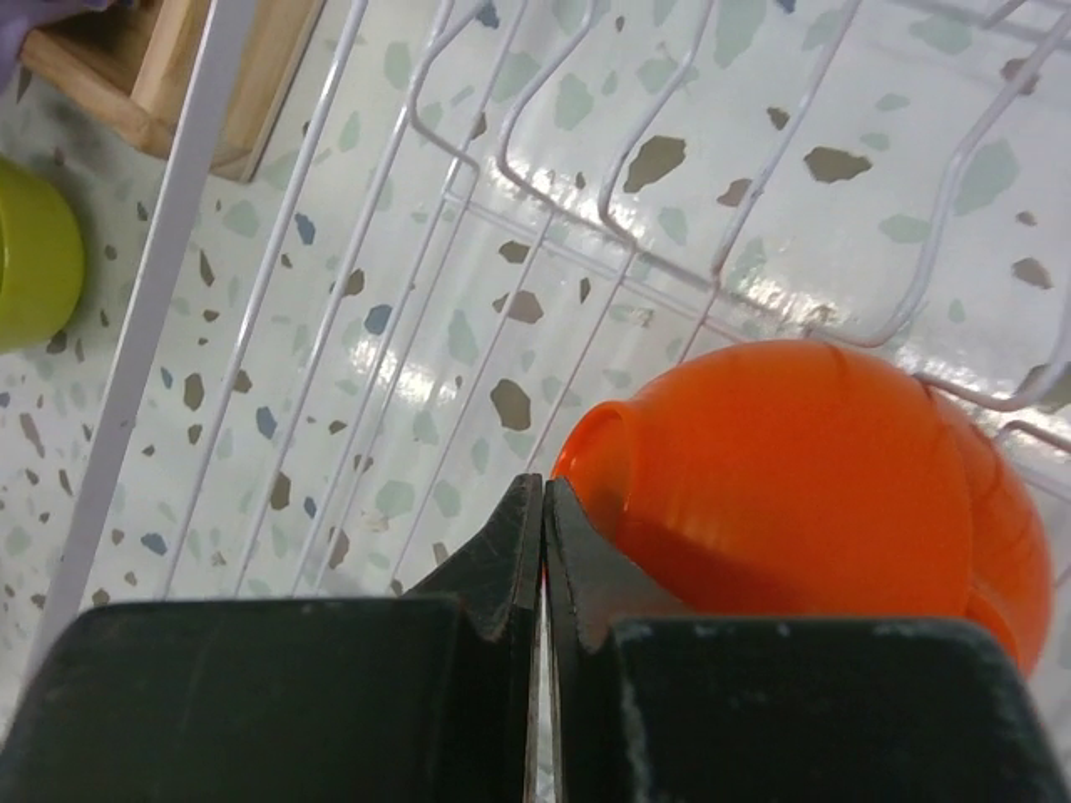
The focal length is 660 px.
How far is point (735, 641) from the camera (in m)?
0.03
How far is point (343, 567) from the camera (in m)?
0.30
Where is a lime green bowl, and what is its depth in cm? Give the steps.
Position in the image: (42, 255)
Opposite edges: (42, 181), (42, 340)
Span in the image = 340 − 181 = 159 px
True span ≈ 7.9 cm
Depth = focal length × true span ÷ span in the image = 660 × 7.9 ÷ 159 = 32.8 cm
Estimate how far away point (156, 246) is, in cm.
16.5
